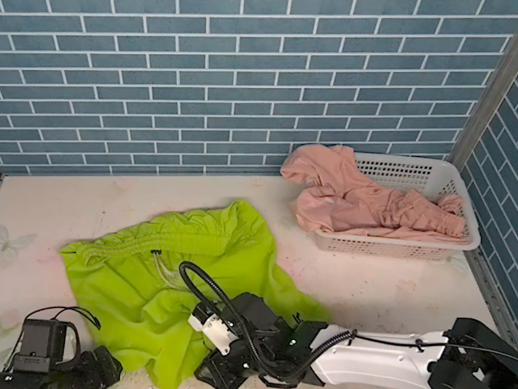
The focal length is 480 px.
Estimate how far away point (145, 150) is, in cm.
123.7
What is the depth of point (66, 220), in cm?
115.8
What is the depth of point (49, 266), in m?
1.07
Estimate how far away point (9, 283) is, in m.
1.06
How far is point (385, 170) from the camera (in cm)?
116.6
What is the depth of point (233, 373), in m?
0.78
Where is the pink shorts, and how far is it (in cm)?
(329, 193), 110.2 cm
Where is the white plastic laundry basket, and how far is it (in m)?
(438, 177), 1.149 m
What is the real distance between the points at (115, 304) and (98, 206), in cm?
30.8
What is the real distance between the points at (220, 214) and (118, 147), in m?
0.34
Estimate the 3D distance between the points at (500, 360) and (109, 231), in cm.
84.1
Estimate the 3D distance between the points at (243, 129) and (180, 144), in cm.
16.5
